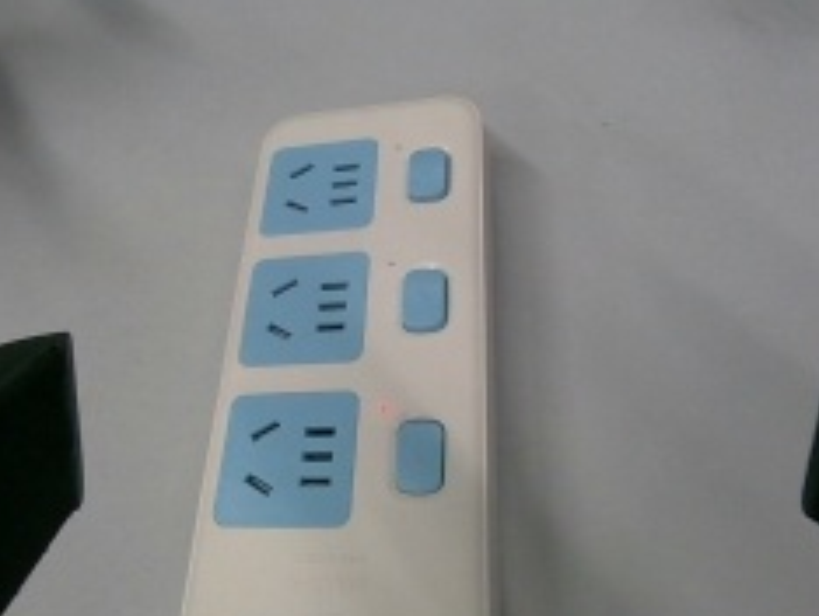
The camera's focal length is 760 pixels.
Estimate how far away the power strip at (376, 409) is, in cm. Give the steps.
Real size: about 6.9 cm
Edge pixels: (218, 409), (488, 409)
Size in the image = 488 - 218 = 270 px
Depth = focal length * real size / size in the image = 760 * 6.9 / 270 = 19.4 cm
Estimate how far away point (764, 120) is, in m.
0.238
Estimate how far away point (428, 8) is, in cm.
30.5
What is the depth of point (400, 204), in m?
0.218
